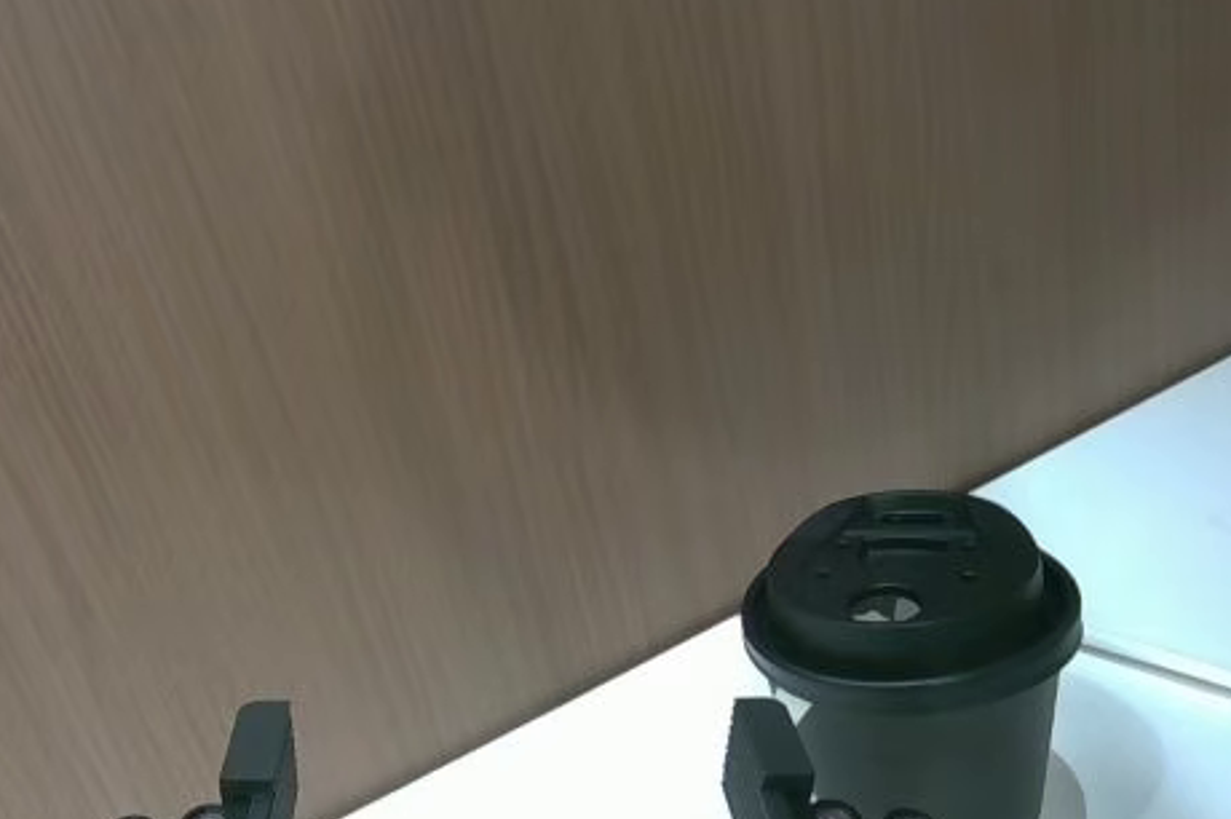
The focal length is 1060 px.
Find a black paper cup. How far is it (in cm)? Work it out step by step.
Position in the image: (913, 627)
Opposite edges: (780, 546), (1048, 759)
Span in pixels = √((1048 − 780)² + (759 − 546)²) = 342 px
Physical span ≈ 9.1 cm
Distance from the camera = focal length × physical span ÷ span in pixels = 1060 × 9.1 ÷ 342 = 28.2 cm
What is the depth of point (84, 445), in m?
0.345
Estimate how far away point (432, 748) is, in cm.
43.9
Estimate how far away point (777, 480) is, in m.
0.476
